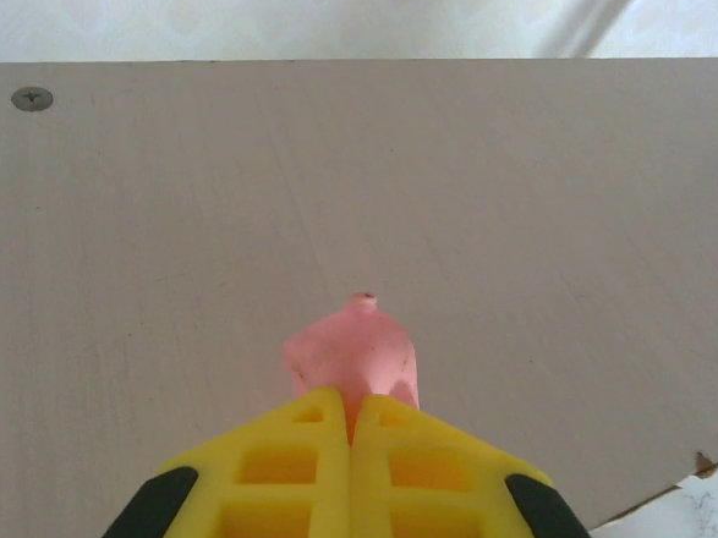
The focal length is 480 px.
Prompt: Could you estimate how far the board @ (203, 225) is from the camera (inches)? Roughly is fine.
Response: 6 in

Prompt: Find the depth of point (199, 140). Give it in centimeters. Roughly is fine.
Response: 17 cm

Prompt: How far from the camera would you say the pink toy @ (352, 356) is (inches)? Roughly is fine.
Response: 4 in

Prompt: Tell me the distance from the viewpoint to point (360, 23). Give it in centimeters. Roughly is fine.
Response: 38 cm

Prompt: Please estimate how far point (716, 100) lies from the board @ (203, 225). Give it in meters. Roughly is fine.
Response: 0.30 m

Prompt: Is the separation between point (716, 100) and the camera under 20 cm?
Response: No

